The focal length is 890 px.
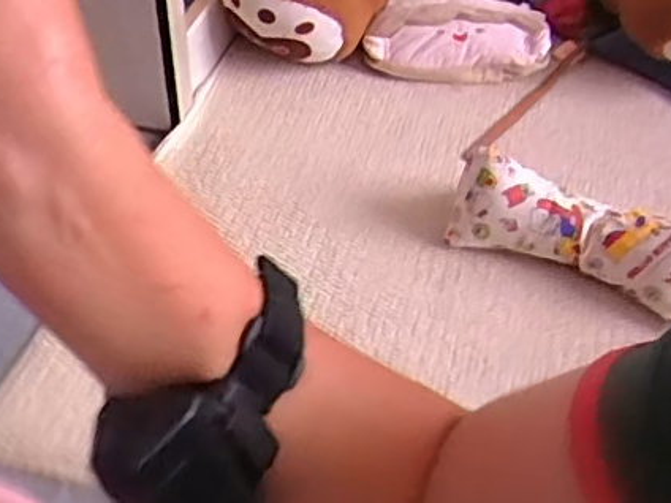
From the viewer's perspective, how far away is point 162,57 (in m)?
1.177

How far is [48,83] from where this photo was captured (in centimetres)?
24.7

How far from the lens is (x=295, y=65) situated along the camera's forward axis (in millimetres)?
1389

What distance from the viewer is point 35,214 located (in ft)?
0.846

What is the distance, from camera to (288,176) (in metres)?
1.220

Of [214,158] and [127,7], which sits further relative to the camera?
[214,158]

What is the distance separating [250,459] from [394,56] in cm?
120.8

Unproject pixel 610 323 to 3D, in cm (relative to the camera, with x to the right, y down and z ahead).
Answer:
(32.2, 8.4, 102.5)

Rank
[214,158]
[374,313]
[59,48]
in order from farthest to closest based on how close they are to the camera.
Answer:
1. [214,158]
2. [374,313]
3. [59,48]

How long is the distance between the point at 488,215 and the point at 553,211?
7.8 cm

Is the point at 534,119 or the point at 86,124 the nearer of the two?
the point at 86,124

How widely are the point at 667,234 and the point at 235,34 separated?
27.65 inches

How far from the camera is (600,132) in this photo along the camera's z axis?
1.345m

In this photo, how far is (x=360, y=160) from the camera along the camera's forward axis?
1.274 m

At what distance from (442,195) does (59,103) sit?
0.984 m

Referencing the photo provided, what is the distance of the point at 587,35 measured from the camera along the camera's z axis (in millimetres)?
1538

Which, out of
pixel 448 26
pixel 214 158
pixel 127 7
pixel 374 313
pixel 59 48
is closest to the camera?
pixel 59 48

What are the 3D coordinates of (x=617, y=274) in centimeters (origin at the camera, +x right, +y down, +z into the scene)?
(33.4, 2.7, 103.6)

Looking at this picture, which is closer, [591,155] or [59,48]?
[59,48]

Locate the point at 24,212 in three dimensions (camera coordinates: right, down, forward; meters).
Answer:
(-0.089, -0.011, 0.257)

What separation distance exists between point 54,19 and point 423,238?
0.913m

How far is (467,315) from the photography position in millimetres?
1009

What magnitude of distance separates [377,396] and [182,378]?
80mm
